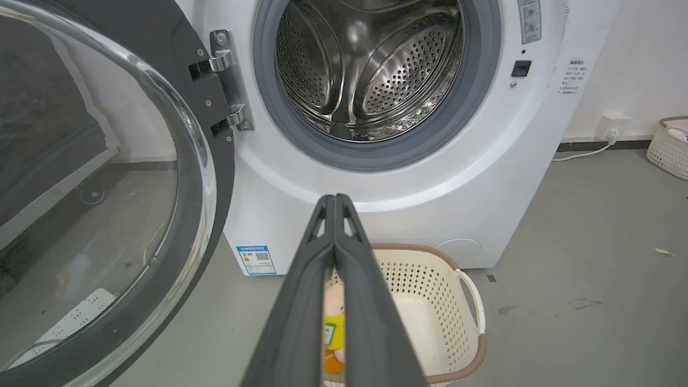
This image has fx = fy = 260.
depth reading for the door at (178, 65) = 27.6 centimetres
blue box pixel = Not in the image
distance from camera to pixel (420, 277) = 56.6 centimetres
